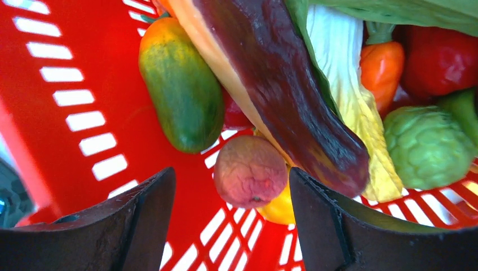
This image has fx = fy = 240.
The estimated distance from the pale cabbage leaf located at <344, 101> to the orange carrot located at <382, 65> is 7cm.
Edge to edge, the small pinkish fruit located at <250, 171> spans 6cm.
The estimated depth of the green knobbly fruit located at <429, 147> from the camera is 19cm.
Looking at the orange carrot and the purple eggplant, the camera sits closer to the purple eggplant.
